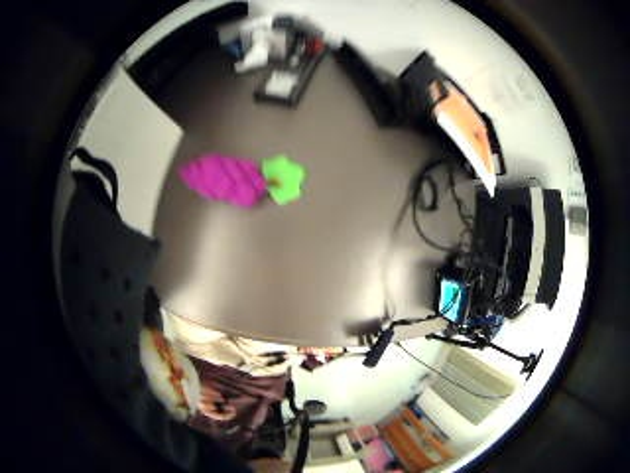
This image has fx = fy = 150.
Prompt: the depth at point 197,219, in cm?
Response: 21.0 cm from the camera.

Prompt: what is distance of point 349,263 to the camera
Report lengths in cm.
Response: Roughly 26.1 cm.

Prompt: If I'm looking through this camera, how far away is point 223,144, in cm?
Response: 21.8 cm from the camera.

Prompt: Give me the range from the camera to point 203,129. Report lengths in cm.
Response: The depth is 20.9 cm.

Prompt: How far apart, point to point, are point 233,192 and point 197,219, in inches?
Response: Estimated: 4.0 in.

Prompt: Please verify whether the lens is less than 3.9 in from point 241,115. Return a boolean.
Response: false

